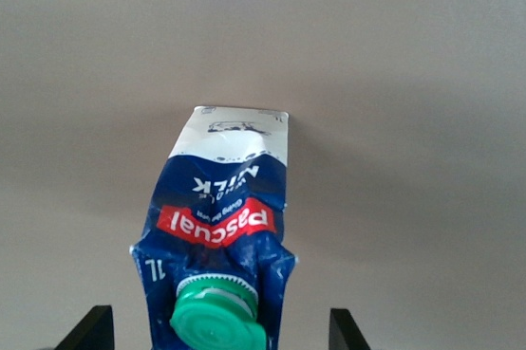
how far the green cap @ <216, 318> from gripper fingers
41 millimeters.
